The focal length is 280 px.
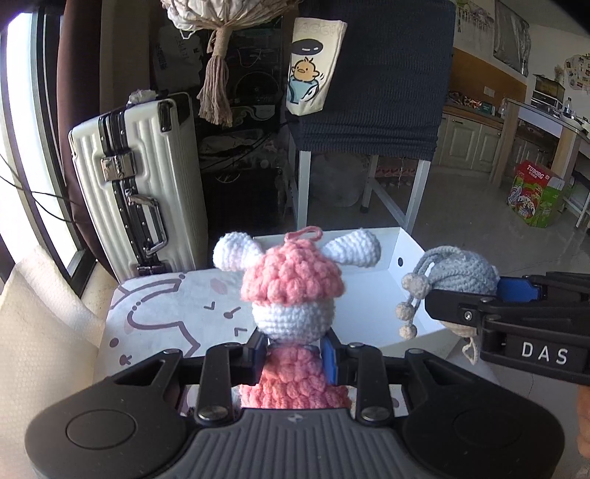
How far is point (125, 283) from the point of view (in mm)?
509

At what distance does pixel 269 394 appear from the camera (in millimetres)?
115

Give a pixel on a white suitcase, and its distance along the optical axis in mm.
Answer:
(136, 184), 432 mm

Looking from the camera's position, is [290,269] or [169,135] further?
[169,135]

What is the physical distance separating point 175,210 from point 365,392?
1.670 feet

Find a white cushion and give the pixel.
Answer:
(37, 332)

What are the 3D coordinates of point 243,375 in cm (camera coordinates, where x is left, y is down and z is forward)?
(2.1, 4.2, 9.7)

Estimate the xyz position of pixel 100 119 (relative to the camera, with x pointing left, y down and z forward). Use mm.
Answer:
(347, -251, 338)

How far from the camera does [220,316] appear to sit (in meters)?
0.464

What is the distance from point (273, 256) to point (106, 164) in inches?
18.01

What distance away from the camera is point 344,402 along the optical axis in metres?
0.122

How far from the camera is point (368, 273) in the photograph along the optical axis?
545 mm

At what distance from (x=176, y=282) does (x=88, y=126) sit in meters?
0.359

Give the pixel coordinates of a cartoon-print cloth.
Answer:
(166, 310)

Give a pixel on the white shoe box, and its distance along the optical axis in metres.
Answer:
(406,258), 0.513 metres

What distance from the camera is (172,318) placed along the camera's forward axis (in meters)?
0.452

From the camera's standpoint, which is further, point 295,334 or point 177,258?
point 177,258

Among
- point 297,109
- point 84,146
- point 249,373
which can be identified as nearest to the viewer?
point 249,373

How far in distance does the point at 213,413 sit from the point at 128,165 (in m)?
0.489

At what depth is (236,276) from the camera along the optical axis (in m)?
0.541

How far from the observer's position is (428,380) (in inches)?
2.79
